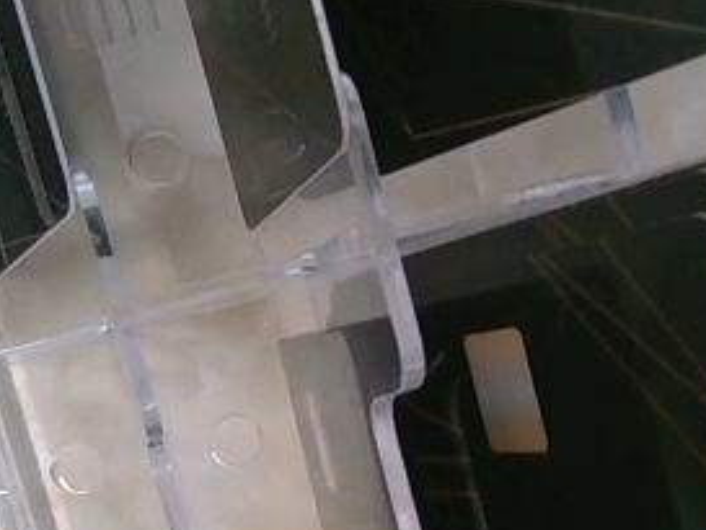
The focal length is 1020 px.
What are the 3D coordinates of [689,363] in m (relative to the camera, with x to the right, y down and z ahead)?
(0.024, 0.007, 0.070)

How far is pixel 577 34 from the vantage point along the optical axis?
8.7 cm

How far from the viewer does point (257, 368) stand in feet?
0.58

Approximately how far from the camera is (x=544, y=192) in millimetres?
180

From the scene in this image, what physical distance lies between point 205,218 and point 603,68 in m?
0.10

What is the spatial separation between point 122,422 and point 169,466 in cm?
1.1

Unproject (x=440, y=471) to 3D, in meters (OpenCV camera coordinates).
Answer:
(0.009, 0.021, 0.101)

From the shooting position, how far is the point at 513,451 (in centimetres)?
9.0

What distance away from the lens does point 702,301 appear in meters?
0.07

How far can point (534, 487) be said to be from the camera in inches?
3.48

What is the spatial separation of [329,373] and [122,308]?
3.6cm

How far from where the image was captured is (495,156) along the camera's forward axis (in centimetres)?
18.3

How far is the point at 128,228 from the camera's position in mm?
178

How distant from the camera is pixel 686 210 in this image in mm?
69

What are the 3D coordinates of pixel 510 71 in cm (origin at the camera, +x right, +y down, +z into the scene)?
(1.4, -1.7, 9.4)

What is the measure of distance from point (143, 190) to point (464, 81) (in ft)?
0.30

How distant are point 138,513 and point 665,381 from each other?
0.404ft
